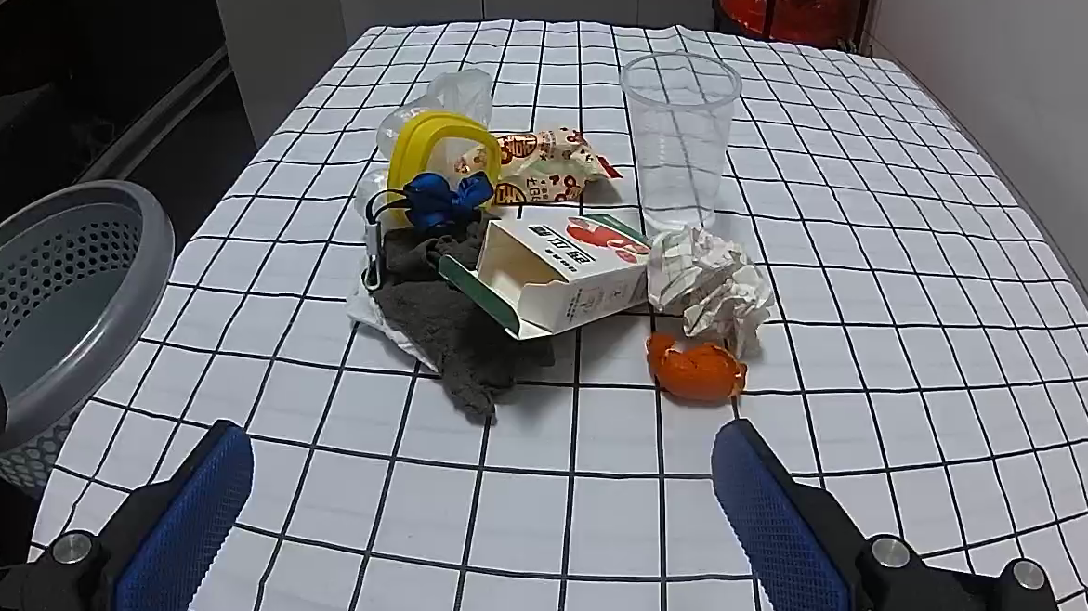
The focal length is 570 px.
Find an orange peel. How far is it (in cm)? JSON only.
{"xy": [694, 369], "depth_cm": 24.6}
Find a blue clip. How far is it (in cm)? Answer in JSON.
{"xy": [448, 197], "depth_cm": 29.9}
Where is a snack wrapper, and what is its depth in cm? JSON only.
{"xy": [550, 164], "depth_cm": 36.2}
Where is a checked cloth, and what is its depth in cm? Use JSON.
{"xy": [573, 531], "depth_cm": 21.3}
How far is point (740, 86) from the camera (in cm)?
27.7
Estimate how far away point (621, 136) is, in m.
0.43
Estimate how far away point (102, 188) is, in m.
0.40
